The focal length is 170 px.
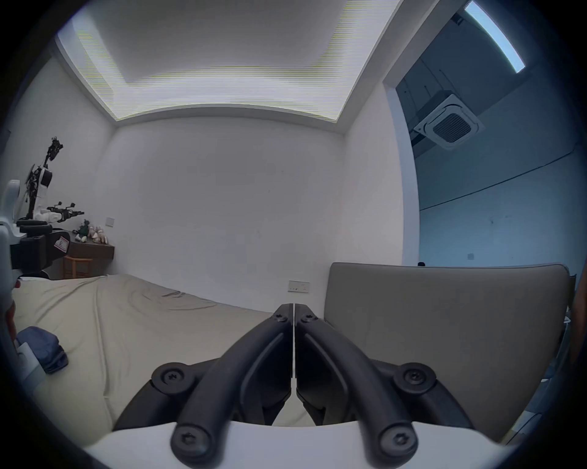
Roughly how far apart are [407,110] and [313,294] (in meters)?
3.56

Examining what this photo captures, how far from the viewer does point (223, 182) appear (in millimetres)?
1458

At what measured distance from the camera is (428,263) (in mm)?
4013

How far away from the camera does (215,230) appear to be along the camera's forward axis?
139.9cm

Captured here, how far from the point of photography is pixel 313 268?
57.75 inches

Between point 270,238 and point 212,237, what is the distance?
0.51 metres

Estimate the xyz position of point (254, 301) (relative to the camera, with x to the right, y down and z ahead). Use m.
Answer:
(-0.328, 0.558, 1.374)

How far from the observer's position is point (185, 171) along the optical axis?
1.42 m

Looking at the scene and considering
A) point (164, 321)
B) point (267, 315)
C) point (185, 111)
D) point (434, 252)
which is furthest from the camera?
point (434, 252)

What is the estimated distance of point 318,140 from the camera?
1637 mm

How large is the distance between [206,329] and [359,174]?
1.48m

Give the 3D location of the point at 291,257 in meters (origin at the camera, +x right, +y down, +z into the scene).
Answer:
(-0.014, 0.193, 1.455)

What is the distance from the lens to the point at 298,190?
153.4cm

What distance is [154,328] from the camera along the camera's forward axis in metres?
0.61

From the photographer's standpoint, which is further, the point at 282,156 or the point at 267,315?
the point at 282,156

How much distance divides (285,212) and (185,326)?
1146 millimetres

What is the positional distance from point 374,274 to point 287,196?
102.8 cm

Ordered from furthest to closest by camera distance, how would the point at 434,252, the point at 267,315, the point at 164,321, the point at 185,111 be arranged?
the point at 434,252 > the point at 185,111 > the point at 267,315 > the point at 164,321

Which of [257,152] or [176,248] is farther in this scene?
[257,152]

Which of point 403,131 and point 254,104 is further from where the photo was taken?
point 254,104

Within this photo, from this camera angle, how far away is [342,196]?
5.121ft

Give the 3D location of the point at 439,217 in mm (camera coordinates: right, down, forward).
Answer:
(4172, -505, 3802)

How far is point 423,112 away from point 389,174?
9.081ft
